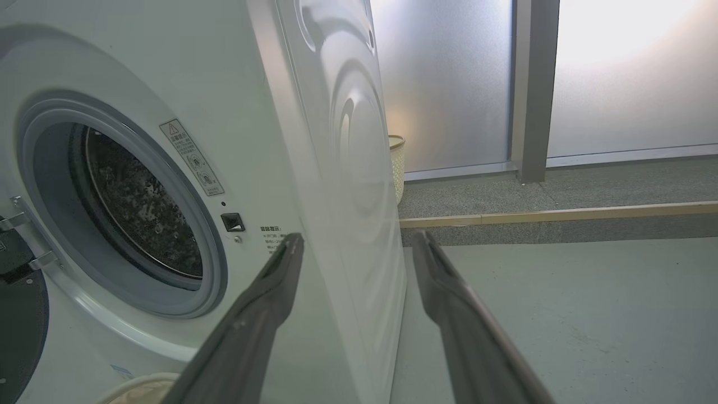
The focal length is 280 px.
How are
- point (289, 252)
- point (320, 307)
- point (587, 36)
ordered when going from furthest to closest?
point (587, 36) > point (320, 307) > point (289, 252)

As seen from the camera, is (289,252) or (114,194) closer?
(289,252)

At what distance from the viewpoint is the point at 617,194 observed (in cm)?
92.0

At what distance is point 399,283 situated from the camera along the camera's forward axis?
29.30 inches

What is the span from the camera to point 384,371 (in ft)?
1.785

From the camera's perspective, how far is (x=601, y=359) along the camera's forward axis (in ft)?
1.890

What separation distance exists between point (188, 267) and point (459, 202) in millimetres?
919

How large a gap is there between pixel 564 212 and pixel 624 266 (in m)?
0.225

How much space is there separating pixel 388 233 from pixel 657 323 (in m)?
0.693

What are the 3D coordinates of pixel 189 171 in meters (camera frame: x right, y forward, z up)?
(-0.187, 0.303, 0.031)

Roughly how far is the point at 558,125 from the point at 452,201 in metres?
0.497

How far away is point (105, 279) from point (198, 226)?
0.288 m

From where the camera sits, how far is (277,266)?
94 mm

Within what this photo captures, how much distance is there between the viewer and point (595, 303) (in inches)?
27.94

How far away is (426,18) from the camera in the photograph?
984 mm

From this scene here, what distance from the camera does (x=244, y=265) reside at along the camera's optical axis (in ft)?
1.138

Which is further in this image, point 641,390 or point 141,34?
point 641,390

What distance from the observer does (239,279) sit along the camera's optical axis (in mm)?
363

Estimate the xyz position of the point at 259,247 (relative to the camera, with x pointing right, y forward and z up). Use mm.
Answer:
(-106, 298, -53)

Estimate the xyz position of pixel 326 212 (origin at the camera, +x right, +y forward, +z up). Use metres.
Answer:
(-0.035, 0.316, -0.015)

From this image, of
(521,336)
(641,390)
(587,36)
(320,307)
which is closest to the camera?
(320,307)

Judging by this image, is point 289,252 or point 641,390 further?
point 641,390

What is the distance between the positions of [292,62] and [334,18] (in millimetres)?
143
